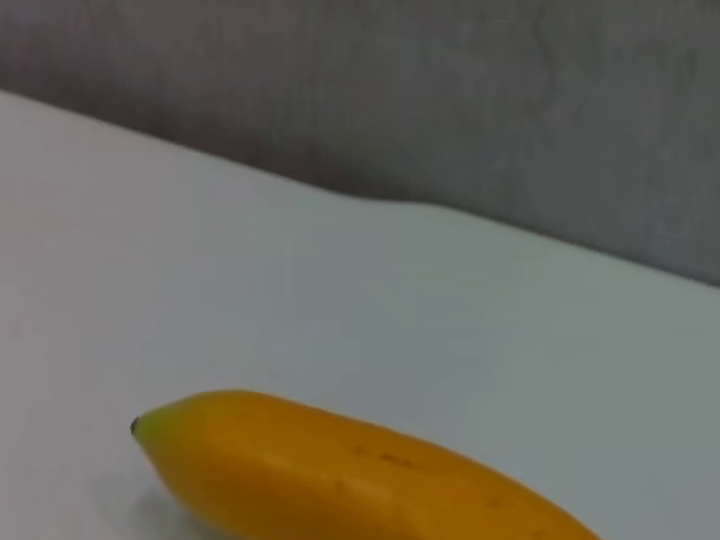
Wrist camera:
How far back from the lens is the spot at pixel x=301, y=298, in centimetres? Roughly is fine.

I'd say 45 centimetres.

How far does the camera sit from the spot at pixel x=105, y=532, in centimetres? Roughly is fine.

It's about 31 centimetres away.

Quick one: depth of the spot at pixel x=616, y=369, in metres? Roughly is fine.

It's 0.44 metres away.

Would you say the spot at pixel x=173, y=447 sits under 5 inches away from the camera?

No

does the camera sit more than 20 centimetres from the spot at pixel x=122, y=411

Yes

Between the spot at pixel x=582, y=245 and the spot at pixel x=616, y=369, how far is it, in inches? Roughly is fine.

Around 4 inches, point to point.

